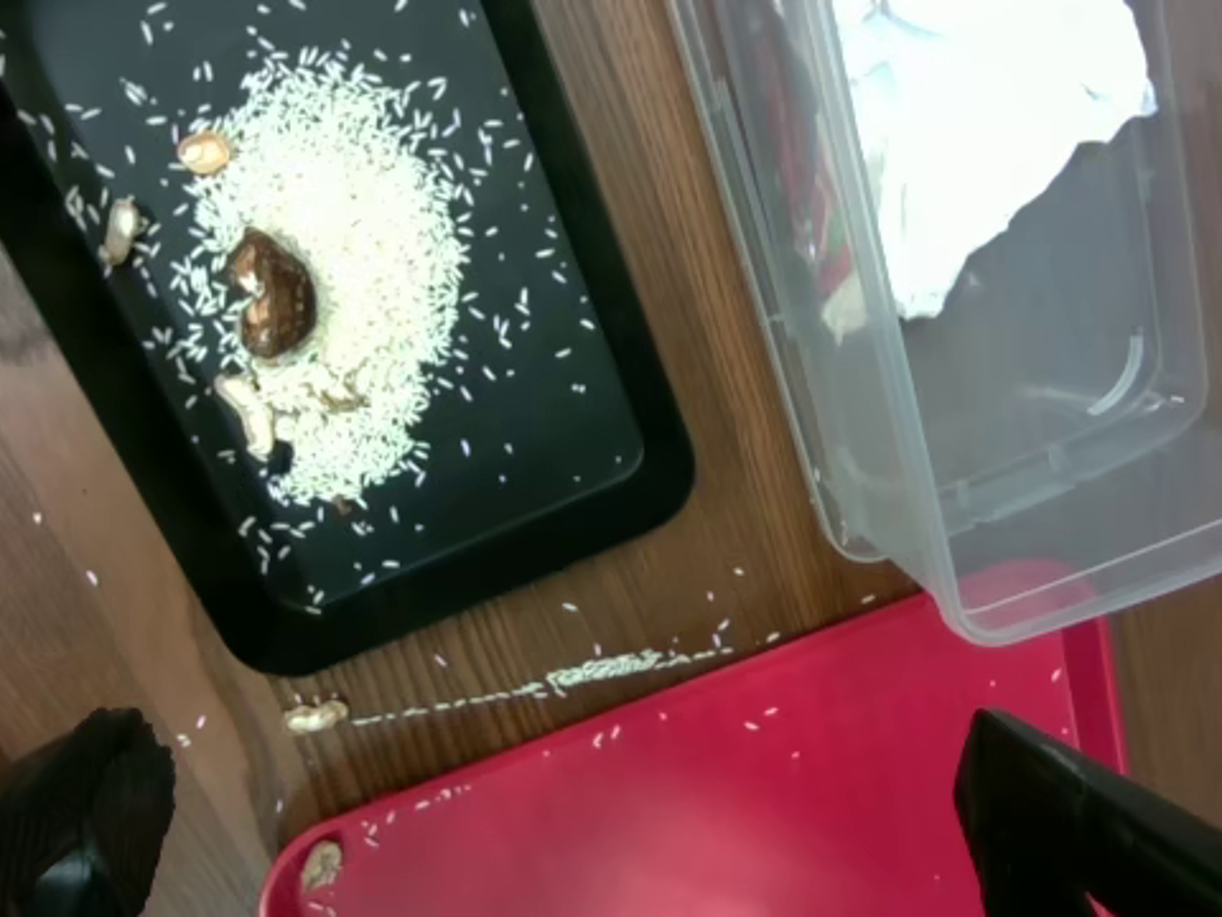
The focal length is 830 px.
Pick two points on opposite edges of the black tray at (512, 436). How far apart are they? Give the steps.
True size ≈ 19.2 cm
Edge pixels: (62, 350), (547, 143)
Apparent size = √((547 − 62)² + (350 − 143)²) = 527 px
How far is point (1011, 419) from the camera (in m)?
0.36
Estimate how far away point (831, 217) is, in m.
0.29
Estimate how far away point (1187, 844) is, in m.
0.06
